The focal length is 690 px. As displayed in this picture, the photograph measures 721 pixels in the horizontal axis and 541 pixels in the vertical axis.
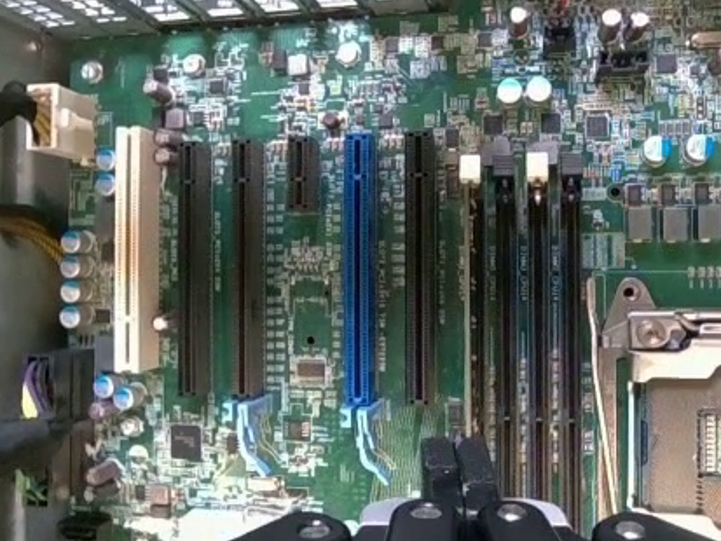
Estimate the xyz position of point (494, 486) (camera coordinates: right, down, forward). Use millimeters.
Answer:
(25, 41, 128)

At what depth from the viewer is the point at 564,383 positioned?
0.22m

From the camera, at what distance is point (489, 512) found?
0.376 feet

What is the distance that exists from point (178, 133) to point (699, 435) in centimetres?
20.4

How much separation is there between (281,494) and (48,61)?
0.602ft

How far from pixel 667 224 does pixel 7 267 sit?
0.22 metres

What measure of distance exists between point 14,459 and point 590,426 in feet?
0.56

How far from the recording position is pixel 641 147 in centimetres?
21.4

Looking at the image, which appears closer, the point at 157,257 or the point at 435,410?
the point at 435,410

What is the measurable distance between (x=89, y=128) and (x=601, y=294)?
191mm

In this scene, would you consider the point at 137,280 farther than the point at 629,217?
Yes

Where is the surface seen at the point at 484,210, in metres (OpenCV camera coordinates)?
(0.041, -0.020, 0.224)

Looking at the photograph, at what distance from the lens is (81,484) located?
10.08 inches

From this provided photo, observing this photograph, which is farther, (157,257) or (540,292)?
(157,257)

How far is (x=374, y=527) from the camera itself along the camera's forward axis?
4.41 inches

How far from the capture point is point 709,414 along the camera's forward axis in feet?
0.68

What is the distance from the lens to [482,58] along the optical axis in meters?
0.23

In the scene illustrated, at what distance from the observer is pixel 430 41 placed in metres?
0.23

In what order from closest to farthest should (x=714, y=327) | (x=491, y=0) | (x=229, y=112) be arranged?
1. (x=714, y=327)
2. (x=491, y=0)
3. (x=229, y=112)

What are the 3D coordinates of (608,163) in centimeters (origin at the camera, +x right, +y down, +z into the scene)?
(8.0, -3.5, 21.7)

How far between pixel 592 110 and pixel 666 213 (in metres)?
0.04

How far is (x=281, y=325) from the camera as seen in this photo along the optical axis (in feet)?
0.80

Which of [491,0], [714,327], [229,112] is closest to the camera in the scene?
[714,327]
